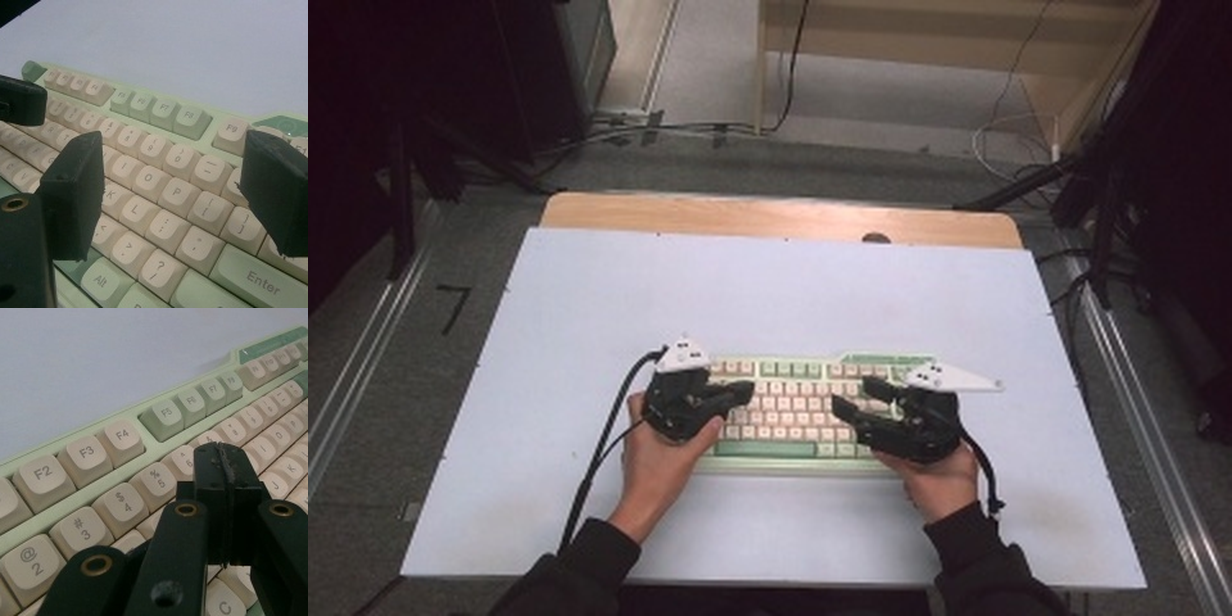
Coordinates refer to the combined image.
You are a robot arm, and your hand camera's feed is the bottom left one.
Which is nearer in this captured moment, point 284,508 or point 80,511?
point 284,508

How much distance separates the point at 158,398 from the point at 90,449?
53 mm

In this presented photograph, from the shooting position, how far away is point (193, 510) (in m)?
0.072

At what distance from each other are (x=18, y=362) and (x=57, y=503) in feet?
0.428

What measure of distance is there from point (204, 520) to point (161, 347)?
0.699ft

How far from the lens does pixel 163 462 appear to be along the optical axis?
0.427 ft

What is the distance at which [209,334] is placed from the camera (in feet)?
0.904

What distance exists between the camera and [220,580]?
111 millimetres

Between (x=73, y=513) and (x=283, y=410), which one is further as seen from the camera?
(x=283, y=410)

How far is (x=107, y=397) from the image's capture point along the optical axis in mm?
198

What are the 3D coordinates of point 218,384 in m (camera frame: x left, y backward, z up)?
(-0.040, -0.166, 0.047)

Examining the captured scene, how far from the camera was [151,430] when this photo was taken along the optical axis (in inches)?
5.78

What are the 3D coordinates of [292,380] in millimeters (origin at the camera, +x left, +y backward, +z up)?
(-102, -195, 60)

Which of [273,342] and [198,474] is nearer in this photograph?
[198,474]

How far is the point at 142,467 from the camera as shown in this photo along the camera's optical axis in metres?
0.134

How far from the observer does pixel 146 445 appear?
0.465ft

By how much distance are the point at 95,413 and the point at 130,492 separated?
0.284 ft

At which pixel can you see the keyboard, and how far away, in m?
(45, 476), 0.113 m
